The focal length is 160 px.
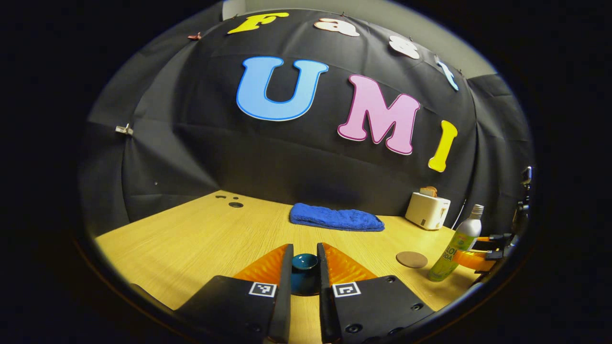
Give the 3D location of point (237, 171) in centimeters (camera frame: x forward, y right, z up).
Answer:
(62.0, -30.9, 1.9)

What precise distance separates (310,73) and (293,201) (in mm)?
650

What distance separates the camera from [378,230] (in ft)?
1.65

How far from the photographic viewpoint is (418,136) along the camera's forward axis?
2.061 feet

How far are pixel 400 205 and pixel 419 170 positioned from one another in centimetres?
23.7

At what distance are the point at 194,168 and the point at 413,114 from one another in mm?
1111

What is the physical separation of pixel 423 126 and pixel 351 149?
466mm

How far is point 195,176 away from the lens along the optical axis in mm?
577

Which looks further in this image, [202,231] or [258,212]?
[258,212]

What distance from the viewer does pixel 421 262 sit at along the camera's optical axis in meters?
0.25

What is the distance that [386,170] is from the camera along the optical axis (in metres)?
0.66

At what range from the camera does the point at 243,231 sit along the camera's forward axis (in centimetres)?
34.7

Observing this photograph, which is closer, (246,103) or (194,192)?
(246,103)

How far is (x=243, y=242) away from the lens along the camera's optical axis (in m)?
0.29

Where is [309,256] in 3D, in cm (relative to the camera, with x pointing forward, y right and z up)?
(11.5, 0.0, -7.7)

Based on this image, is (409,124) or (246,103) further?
(409,124)

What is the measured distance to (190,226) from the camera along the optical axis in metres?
0.28
